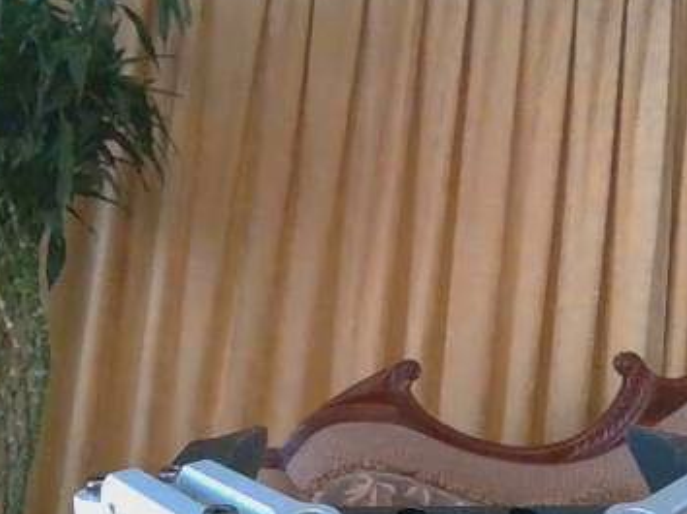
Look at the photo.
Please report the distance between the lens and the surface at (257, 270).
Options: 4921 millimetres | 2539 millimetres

2539 millimetres

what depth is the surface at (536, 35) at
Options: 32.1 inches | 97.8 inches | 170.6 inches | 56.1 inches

97.8 inches

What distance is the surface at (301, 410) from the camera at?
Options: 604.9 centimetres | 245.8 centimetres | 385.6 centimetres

245.8 centimetres

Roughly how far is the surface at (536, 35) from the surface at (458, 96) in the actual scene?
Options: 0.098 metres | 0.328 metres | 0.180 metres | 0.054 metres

0.328 metres

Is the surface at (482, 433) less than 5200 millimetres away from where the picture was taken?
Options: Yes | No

Yes

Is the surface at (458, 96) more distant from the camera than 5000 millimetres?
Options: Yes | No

No

